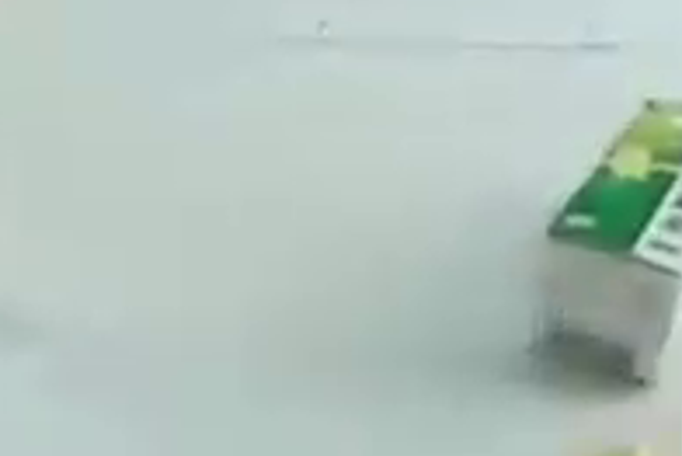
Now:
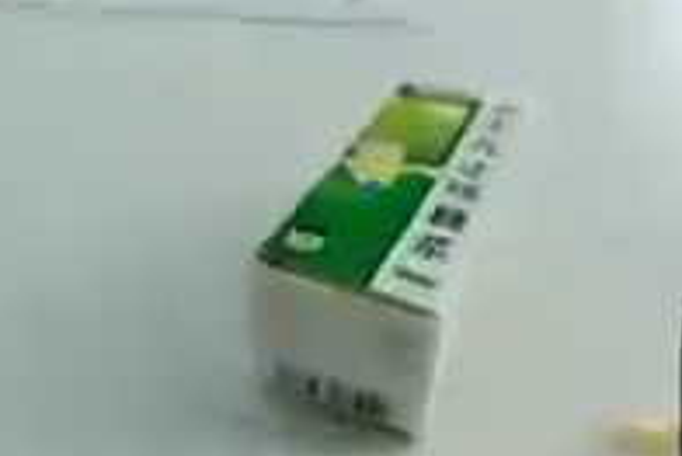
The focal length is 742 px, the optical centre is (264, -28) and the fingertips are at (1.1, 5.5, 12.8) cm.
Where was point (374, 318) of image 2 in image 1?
[634, 279]
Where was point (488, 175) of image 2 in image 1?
out of view
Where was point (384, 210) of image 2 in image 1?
[639, 197]
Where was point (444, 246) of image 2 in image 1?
out of view
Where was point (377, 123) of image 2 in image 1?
[629, 132]
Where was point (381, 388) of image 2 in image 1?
[632, 338]
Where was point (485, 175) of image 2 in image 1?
out of view
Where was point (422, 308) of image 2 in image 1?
[671, 269]
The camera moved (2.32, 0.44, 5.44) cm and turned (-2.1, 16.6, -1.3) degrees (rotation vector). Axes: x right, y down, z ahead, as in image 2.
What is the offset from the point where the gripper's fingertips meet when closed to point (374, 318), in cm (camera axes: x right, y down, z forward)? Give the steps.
Same point in image 1: (634, 279)
Lens distortion: too large to triangulate
Depth ~ 16.6 cm
Right of the camera ~ 2.7 cm
Down from the camera ~ 8.5 cm
From the fingertips = (right, down, depth) - fingertips = (2.7, 8.5, 16.6) - (1.1, 5.5, 12.8) = (1.6, 3.0, 3.8) cm
Between the fingers? no
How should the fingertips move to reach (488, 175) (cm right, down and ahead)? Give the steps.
Same point in image 1: out of view, so can't triangulate
Depth ~ 21.0 cm
Right of the camera ~ 6.7 cm
Down from the camera ~ 6.1 cm
From the fingertips = (right, down, depth) - fingertips = (6.7, 6.1, 21.0) - (1.1, 5.5, 12.8) = (5.6, 0.6, 8.2) cm
Between the fingers? no
